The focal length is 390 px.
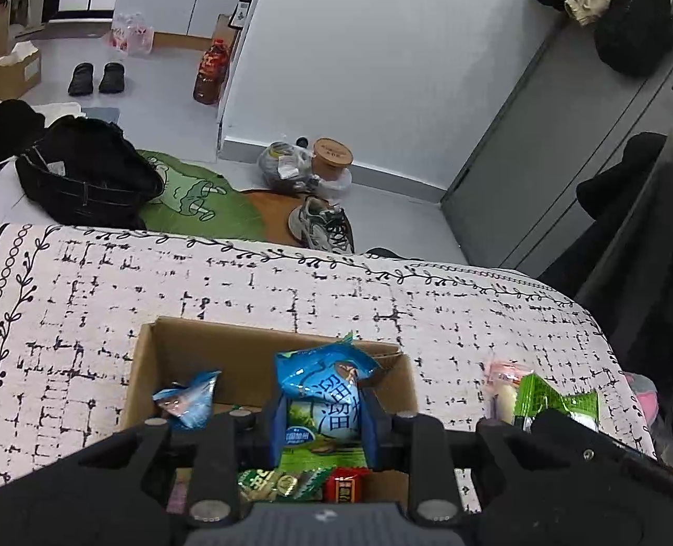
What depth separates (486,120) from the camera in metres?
1.324

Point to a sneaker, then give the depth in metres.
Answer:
[323,223], 1.021 metres

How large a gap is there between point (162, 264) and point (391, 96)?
3.724 ft

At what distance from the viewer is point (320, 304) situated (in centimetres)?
36.0

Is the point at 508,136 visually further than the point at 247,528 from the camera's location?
Yes

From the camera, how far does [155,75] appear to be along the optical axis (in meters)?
1.531

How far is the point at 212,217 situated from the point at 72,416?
0.880 meters

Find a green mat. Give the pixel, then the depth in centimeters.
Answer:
(193,202), 105.3 centimeters

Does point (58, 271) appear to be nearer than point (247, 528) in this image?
No

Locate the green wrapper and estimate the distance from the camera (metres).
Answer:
[552, 405], 0.157 metres

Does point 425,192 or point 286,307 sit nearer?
point 286,307

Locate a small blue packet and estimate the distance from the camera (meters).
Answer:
[187, 400], 0.216 meters

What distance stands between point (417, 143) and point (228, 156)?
68.9 centimetres

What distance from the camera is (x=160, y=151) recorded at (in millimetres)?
1175

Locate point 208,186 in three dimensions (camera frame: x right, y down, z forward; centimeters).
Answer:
(-38.8, -26.9, 112.4)

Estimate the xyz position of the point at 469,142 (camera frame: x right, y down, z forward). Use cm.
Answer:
(51.9, -51.6, 139.8)

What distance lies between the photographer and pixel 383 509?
0.058 m

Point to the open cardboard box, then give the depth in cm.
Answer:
(245, 343), 21.3 cm

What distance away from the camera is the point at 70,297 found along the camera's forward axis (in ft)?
0.877

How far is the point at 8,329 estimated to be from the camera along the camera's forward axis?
0.744 feet

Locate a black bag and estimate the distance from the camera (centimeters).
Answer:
[88, 176], 74.2 centimeters

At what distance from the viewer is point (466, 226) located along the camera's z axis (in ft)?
4.744

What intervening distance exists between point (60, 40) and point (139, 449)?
104.94 inches
